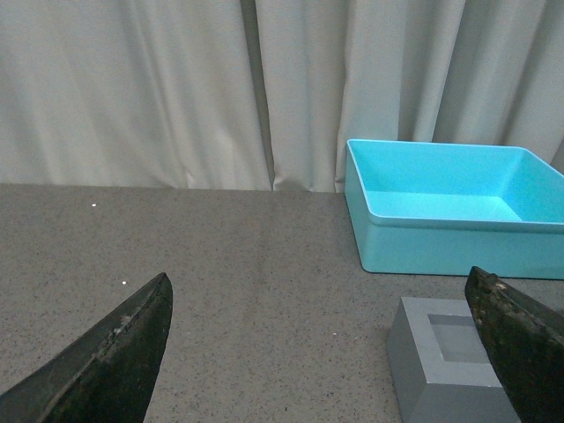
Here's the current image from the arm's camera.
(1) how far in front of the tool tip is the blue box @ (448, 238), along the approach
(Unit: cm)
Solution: 28.6cm.
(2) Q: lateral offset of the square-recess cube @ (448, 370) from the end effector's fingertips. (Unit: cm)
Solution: Right 12.5cm.
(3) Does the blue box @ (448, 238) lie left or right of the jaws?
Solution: Right.
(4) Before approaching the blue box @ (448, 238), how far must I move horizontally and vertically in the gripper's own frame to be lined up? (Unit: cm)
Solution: Right 19.9cm, then down 17.4cm.
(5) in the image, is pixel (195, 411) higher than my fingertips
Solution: No.
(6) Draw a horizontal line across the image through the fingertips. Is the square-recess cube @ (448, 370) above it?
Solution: No.
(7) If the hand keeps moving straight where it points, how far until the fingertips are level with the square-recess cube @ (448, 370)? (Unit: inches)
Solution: 4.0in.
